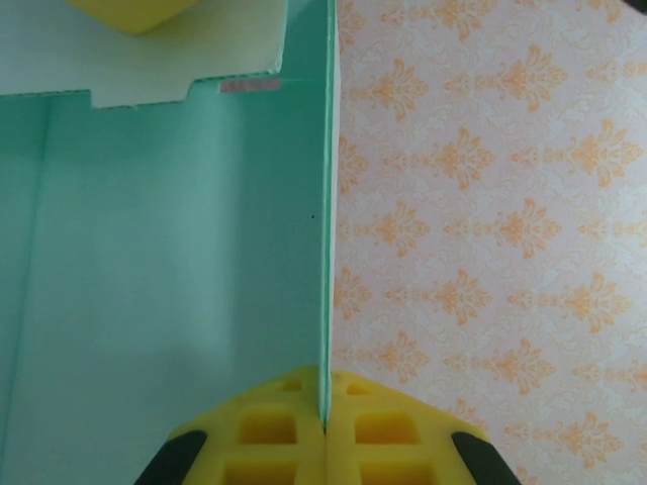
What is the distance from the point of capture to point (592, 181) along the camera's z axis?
36.5 centimetres

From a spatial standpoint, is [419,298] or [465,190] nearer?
[465,190]

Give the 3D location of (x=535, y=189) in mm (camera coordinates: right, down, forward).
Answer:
(201, -48, 380)

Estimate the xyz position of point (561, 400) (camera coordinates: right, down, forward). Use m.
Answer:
(0.239, 0.165, 0.399)

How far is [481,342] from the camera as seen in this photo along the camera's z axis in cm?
41.4

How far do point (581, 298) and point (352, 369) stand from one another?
249 mm

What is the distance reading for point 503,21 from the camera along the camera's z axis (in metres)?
0.367

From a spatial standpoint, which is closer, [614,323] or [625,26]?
[625,26]

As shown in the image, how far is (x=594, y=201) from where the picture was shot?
0.367 m

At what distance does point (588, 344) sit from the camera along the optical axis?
385mm

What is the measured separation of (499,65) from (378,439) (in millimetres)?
393

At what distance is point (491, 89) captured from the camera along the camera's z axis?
1.239 ft

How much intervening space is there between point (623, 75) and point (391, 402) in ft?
1.345

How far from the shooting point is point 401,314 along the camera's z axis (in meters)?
0.433

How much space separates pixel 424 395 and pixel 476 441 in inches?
16.20

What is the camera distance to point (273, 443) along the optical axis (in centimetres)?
7.3

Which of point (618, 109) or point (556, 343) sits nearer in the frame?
point (618, 109)
